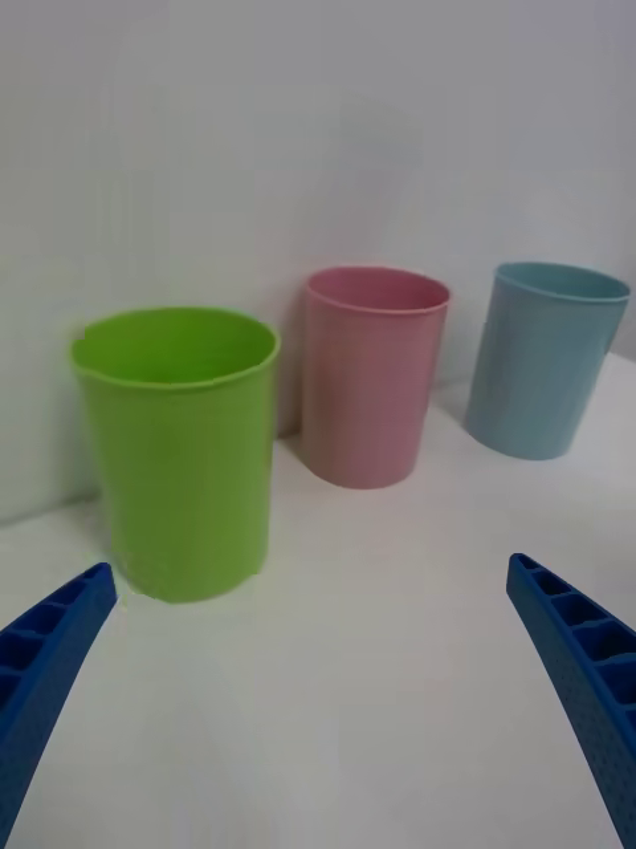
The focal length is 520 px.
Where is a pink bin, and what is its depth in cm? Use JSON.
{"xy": [370, 354], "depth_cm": 53.0}
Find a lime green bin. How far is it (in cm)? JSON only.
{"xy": [182, 429], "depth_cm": 37.1}
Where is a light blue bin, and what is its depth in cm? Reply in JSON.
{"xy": [542, 349], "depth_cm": 61.7}
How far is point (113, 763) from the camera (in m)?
0.348
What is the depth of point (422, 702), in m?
0.391
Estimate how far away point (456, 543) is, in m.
0.543
